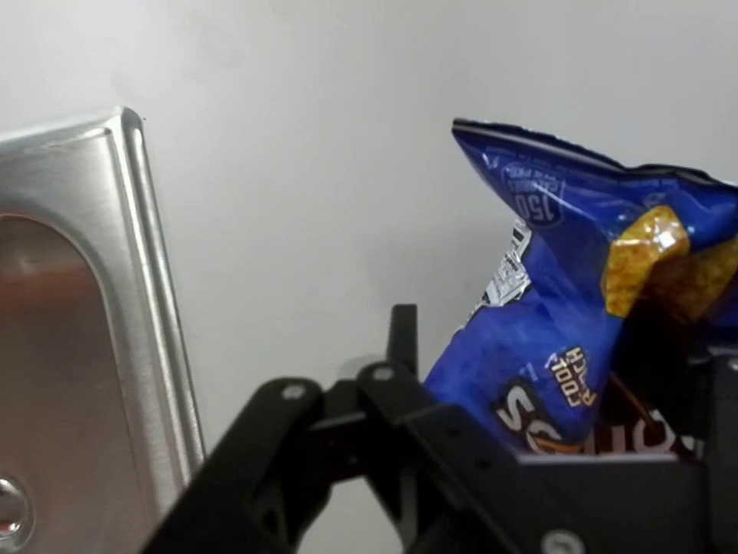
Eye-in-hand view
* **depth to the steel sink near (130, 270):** 26 centimetres
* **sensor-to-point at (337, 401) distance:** 12 centimetres
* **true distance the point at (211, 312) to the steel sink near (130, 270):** 4 centimetres
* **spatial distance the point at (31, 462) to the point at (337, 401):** 23 centimetres
